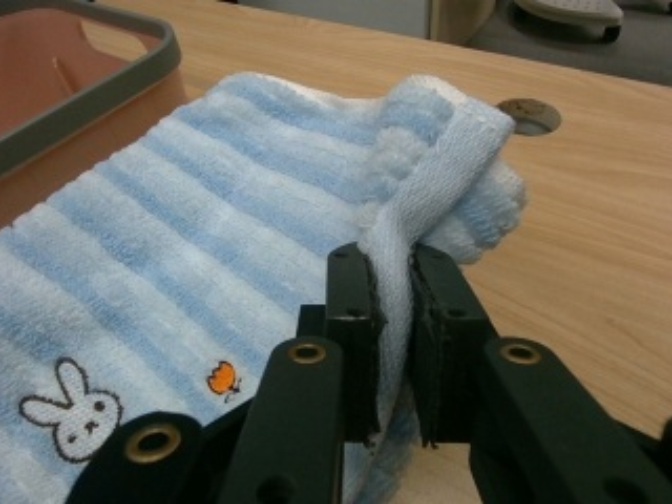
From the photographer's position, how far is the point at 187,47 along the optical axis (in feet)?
1.512

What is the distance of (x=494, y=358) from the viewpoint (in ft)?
0.222

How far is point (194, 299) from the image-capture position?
0.136 meters

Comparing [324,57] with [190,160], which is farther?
[324,57]

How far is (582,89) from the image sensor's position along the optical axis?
0.350 meters

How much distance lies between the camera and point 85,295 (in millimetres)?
131

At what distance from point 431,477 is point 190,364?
0.363 ft

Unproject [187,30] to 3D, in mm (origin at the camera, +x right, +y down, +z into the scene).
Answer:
(-158, -237, 489)

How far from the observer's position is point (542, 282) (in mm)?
235

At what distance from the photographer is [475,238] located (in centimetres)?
11.8

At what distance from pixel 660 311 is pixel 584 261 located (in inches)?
1.64

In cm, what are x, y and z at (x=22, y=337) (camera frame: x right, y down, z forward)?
(-8.0, 2.2, 11.7)

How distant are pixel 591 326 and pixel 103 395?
207mm

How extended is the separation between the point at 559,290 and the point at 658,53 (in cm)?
166.0

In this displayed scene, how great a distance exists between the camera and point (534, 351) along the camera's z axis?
2.73 inches

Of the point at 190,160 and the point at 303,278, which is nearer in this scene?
the point at 303,278

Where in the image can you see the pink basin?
(59, 95)

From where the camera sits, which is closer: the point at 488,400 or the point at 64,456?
the point at 488,400
